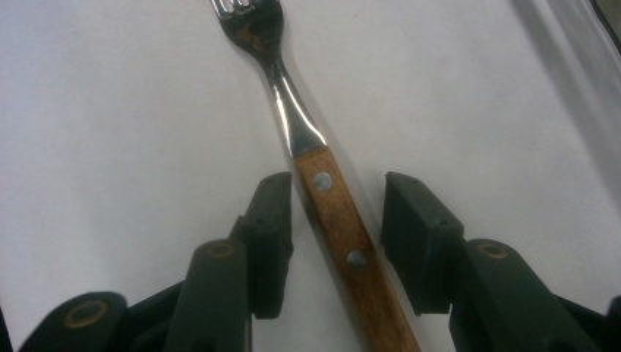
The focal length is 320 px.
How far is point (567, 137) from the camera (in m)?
0.11
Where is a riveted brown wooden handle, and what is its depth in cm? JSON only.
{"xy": [369, 292], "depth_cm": 9.9}
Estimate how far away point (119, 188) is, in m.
0.12
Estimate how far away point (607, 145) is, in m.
0.11
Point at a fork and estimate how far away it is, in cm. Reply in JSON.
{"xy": [252, 19], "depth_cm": 11.8}
